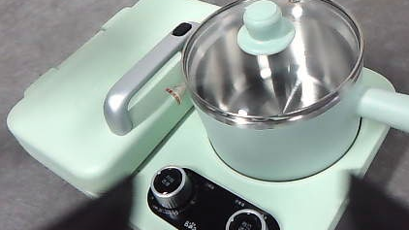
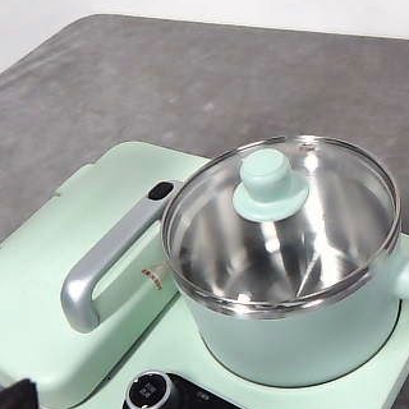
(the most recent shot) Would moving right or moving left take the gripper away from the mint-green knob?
Left
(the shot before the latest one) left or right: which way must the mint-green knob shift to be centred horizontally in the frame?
Left
